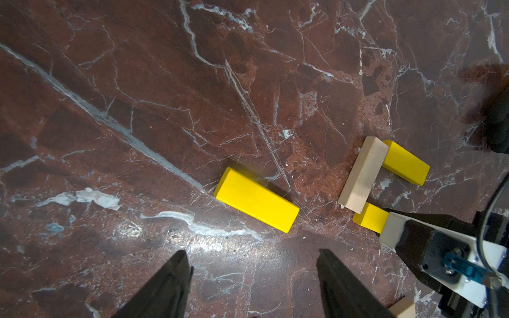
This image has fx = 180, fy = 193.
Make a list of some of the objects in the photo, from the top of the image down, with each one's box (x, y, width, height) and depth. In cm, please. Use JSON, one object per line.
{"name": "light wooden block", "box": [338, 136, 51, 78], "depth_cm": 22.1}
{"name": "yellow rectangular block", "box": [383, 140, 47, 46], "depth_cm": 23.7}
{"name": "yellow rectangular block", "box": [214, 167, 86, 66], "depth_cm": 17.1}

